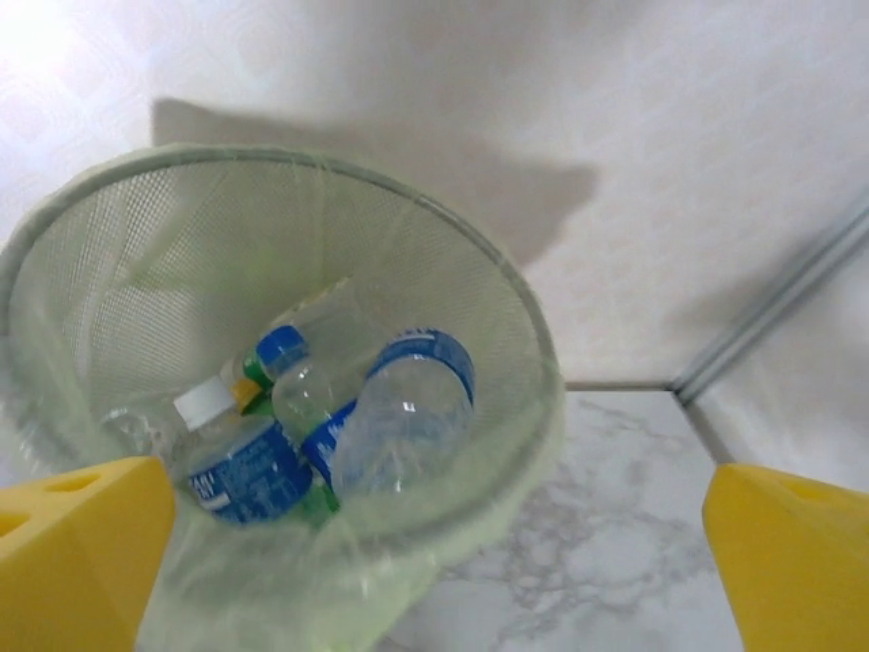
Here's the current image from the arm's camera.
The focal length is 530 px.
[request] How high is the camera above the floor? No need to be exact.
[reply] 46 cm
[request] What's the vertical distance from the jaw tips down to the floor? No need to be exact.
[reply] 38 cm
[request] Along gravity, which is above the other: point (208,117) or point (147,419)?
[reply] point (208,117)
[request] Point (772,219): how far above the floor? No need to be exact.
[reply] 28 cm
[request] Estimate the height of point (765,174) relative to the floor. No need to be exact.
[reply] 33 cm
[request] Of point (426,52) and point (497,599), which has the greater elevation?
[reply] point (426,52)
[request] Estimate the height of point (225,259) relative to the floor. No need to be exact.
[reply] 20 cm
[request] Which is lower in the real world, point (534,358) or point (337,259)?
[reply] point (337,259)
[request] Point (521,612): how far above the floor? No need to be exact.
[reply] 0 cm
